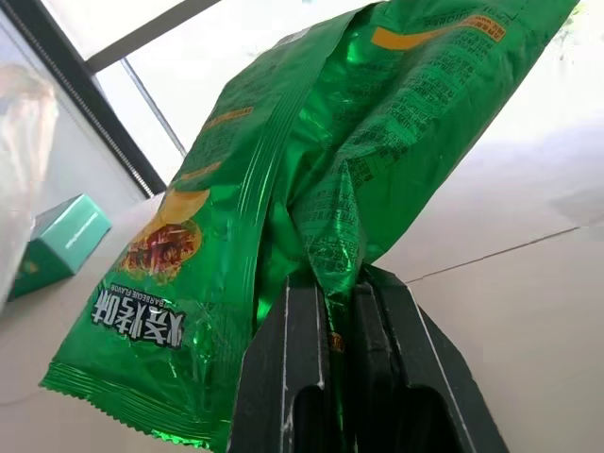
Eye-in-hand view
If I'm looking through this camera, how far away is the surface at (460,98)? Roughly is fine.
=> 10 cm
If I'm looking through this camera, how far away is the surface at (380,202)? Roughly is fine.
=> 10 cm
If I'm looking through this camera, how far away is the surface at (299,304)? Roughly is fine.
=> 7 cm
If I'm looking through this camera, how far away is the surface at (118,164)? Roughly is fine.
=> 82 cm
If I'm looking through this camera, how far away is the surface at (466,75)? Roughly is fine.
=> 10 cm
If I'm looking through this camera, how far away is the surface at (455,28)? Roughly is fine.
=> 11 cm
